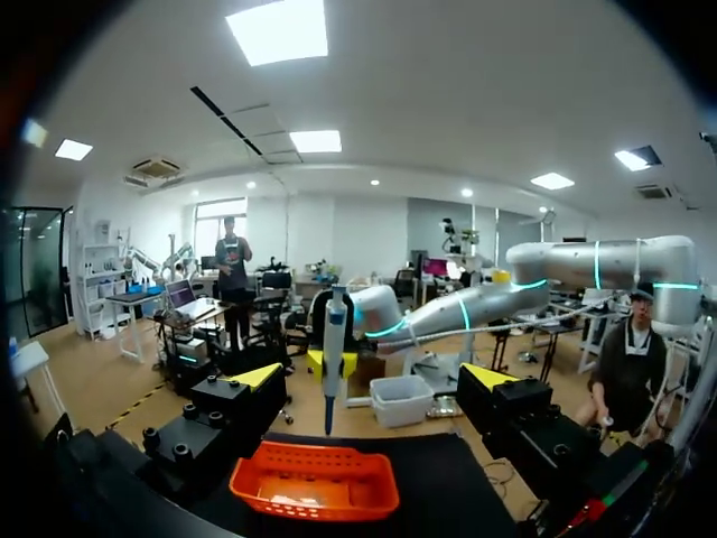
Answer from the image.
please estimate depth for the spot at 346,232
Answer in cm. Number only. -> 498.2
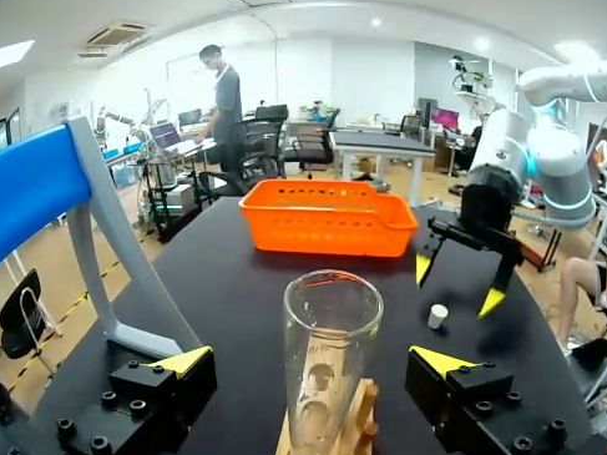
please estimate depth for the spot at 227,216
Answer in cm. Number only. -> 60.2
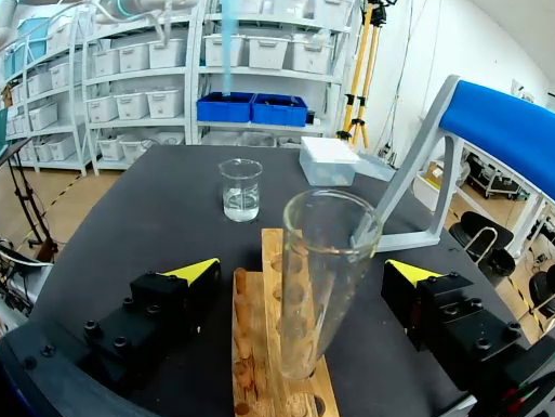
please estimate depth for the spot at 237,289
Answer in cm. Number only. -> 20.3
